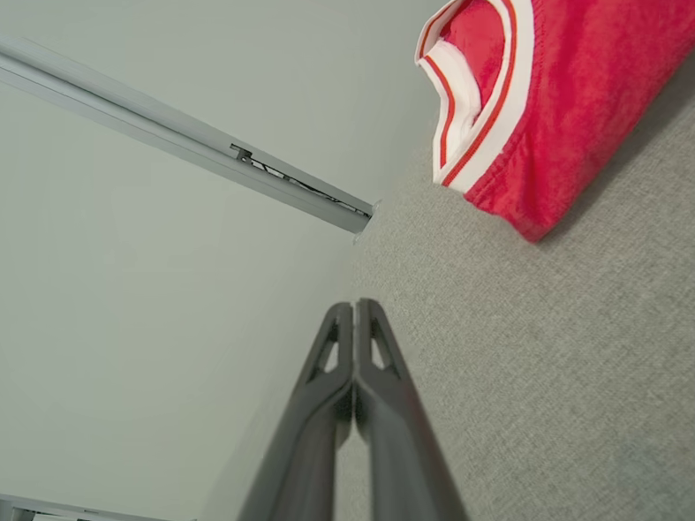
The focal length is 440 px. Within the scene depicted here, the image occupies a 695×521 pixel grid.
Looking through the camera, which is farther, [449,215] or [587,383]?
[449,215]

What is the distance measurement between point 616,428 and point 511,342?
0.218 feet

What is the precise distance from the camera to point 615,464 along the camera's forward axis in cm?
15.4

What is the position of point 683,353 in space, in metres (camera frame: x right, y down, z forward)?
(0.116, 0.032, 0.148)

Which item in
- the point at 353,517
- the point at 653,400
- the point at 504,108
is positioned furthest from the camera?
the point at 353,517

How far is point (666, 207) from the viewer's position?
0.573 ft

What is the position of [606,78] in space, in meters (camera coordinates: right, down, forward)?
(0.104, -0.073, 0.167)

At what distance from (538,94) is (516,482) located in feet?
0.541

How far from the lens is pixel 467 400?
23.2 centimetres

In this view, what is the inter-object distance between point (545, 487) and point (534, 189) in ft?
0.412

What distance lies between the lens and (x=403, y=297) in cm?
35.0

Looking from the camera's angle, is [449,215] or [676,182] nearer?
[676,182]

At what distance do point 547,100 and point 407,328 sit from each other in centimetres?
18.9

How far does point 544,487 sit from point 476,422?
0.048 meters

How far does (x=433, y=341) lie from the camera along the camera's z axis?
0.928 feet

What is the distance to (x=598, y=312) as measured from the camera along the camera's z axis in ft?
0.603

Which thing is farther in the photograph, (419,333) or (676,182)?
(419,333)

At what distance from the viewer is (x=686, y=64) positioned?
7.54 inches

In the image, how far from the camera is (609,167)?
0.687 feet

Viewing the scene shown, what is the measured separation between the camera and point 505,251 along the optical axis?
0.255 metres

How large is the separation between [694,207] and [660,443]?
90mm

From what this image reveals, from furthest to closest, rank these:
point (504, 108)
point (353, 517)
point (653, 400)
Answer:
1. point (353, 517)
2. point (504, 108)
3. point (653, 400)

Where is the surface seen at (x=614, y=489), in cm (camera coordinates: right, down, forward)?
(9.3, 8.0, 15.2)
